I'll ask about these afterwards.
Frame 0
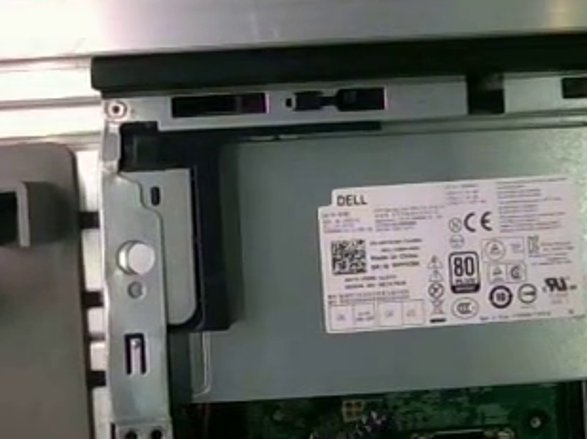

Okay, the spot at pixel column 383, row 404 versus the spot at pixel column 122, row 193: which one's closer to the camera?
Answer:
The spot at pixel column 122, row 193.
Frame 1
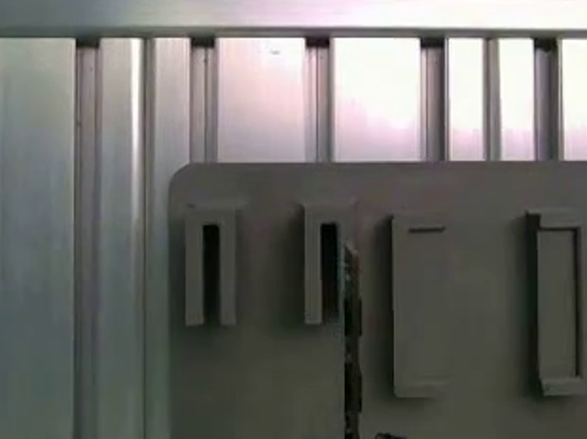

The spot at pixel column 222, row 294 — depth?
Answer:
About 22.9cm.
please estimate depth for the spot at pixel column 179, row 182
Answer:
About 25.0cm.
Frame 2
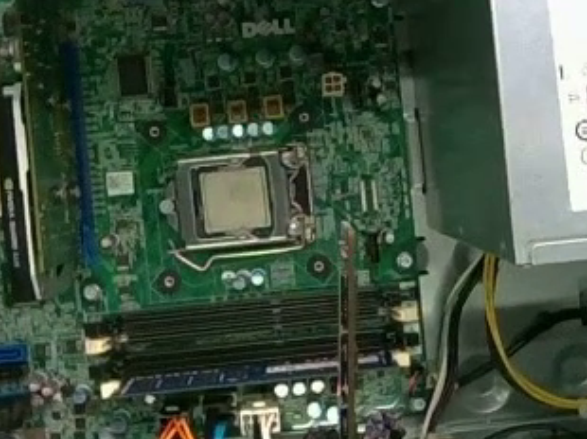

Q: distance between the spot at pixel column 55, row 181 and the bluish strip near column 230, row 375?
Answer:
About 12.4cm.
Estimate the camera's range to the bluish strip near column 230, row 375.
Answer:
About 36.6cm.
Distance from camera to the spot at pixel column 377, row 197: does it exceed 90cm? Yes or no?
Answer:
No.
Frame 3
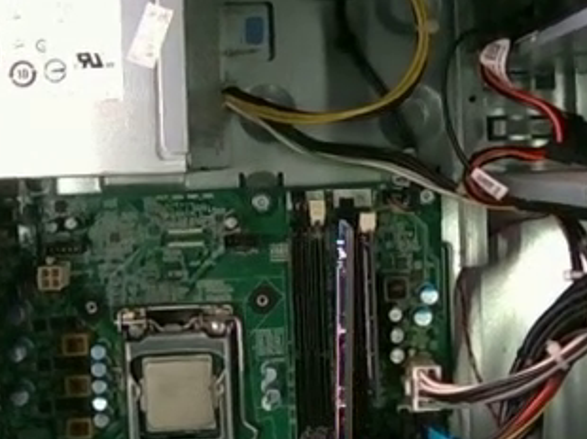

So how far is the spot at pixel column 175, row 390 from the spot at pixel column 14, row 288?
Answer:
About 8.4cm.
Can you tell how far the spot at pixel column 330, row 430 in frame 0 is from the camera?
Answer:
About 36.6cm.
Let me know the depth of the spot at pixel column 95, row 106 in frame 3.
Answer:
About 18.8cm.
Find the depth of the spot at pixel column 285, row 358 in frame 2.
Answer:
About 37.5cm.
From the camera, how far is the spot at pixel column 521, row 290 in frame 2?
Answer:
About 39.1cm.
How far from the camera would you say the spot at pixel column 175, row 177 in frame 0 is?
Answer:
About 20.9cm.
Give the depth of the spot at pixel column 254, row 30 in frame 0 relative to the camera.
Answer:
About 37.5cm.
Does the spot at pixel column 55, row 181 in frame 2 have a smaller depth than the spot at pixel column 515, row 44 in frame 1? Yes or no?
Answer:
No.
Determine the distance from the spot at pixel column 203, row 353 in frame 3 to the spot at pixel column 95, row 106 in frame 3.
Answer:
About 16.7cm.
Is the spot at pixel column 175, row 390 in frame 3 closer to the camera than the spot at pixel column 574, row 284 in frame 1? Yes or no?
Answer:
No.
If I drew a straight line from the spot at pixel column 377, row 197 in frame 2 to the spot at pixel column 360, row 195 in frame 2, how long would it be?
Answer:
About 0.9cm.
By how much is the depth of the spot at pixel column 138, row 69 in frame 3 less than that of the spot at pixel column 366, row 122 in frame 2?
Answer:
18.8cm.
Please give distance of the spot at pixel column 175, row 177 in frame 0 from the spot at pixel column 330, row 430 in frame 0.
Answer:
About 20.0cm.
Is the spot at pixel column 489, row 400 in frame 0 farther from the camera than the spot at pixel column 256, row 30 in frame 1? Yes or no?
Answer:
Yes.
